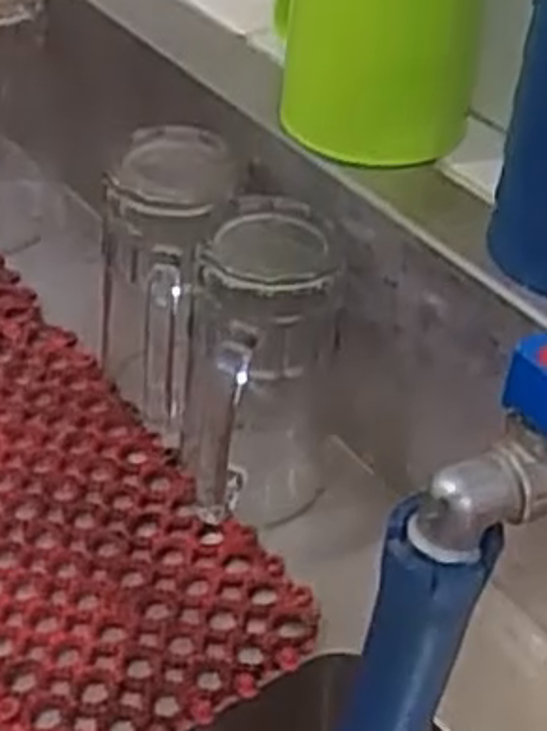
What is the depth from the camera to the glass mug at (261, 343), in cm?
57.5
